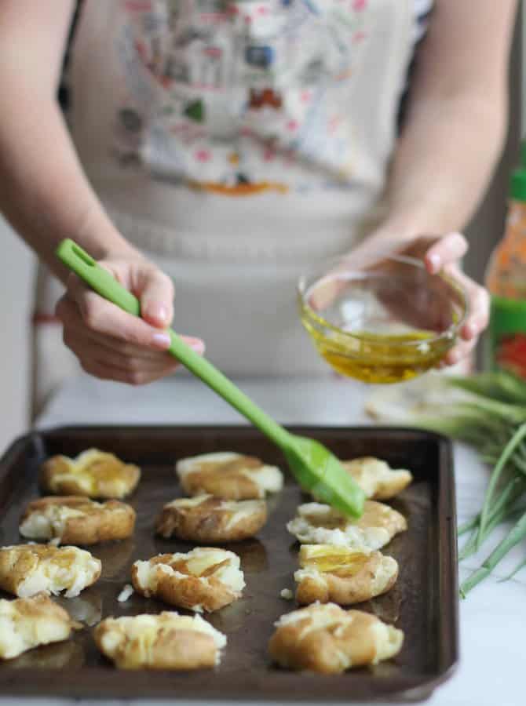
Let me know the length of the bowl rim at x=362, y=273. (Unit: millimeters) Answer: Roughly 101 mm
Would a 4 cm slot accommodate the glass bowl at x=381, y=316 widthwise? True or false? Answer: False
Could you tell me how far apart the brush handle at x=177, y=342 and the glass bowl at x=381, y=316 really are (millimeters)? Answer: Roughly 186 mm
